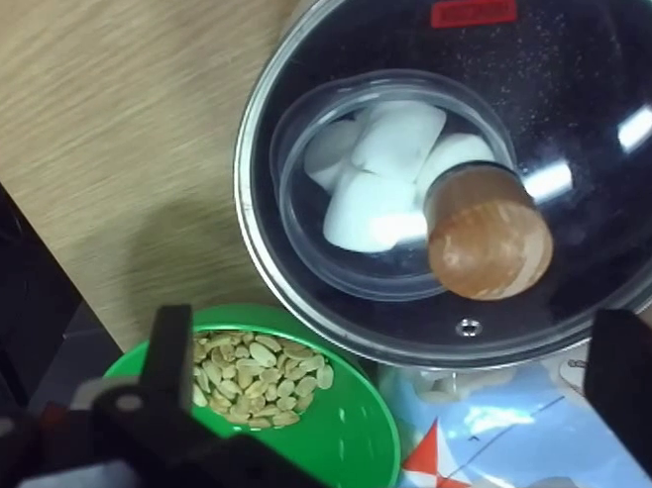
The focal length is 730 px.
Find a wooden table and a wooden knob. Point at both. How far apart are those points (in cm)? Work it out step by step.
Wooden table: pixel (102, 63), depth ≈ 33.7 cm
Wooden knob: pixel (489, 243), depth ≈ 20.3 cm
Difference across the image ≈ 16.0 cm
Depth difference = 33.7 − 20.3 = 13.4 cm
Straight-line distance = √(difference across the image² + depth difference²) = √(16.0² + 13.4²) = 20.9 cm
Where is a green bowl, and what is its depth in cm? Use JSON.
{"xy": [355, 428], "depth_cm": 37.1}
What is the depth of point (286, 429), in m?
0.414
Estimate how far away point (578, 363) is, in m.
0.323
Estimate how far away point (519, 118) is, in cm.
25.0
